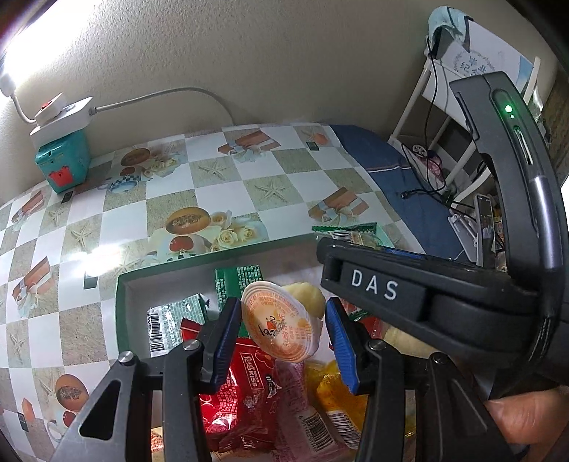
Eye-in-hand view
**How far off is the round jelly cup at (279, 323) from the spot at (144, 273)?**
5.4 inches

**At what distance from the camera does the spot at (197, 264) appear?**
7.5 inches

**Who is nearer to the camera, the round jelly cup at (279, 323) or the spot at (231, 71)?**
the round jelly cup at (279, 323)

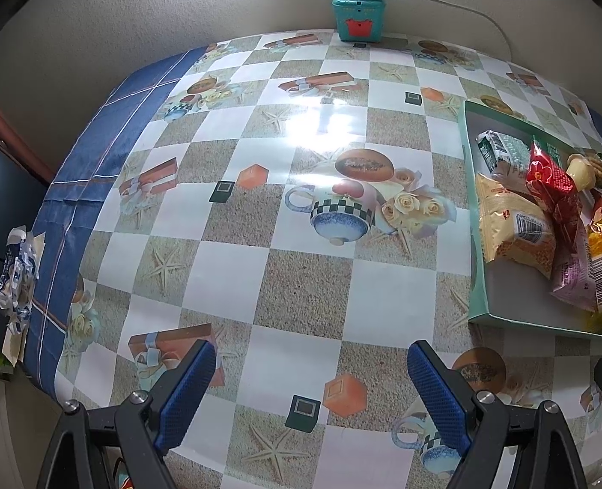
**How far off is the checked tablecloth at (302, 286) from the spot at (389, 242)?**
2.9 inches

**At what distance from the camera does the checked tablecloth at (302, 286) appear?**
7.5 inches

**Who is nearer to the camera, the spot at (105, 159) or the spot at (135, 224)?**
the spot at (135, 224)

